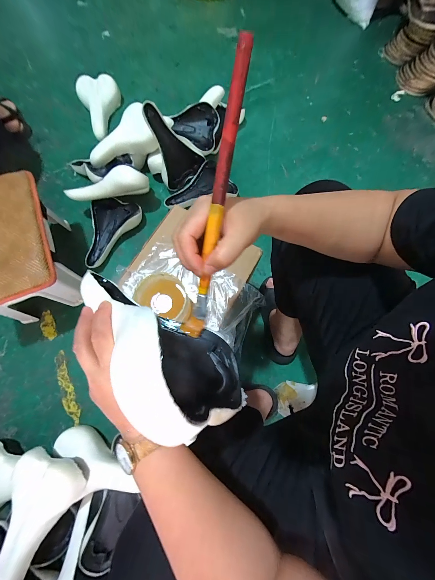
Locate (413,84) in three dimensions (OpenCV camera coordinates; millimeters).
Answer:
(882, -923, 1038)

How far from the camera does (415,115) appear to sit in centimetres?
103.0

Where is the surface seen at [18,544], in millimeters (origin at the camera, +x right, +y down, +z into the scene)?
(-398, 507, 461)

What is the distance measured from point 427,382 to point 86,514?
0.746 m

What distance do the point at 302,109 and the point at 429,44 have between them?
2.058 feet

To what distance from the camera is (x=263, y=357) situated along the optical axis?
0.705 metres

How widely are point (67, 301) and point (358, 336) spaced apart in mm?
739

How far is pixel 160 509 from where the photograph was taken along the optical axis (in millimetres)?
215

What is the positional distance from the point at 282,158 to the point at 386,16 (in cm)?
122.3

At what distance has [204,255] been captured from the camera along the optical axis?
0.250 meters

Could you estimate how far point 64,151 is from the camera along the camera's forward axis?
0.868 meters

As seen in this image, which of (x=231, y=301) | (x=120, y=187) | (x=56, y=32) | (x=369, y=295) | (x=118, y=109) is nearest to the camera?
(x=369, y=295)

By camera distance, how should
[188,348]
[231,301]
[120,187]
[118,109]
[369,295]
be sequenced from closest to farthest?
[188,348]
[369,295]
[231,301]
[120,187]
[118,109]

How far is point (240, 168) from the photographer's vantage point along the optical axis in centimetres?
88.2

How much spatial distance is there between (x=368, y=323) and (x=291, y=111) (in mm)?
1064

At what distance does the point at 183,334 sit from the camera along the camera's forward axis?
296 mm

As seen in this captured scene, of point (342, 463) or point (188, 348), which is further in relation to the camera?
point (188, 348)

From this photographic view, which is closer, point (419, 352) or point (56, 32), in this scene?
point (419, 352)

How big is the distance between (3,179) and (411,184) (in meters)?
1.415

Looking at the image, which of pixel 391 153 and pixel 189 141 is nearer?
pixel 189 141

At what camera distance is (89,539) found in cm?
51.6

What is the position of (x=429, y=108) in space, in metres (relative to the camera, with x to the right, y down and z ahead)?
(0.930, -0.795, 1.015)

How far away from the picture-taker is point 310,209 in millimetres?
284
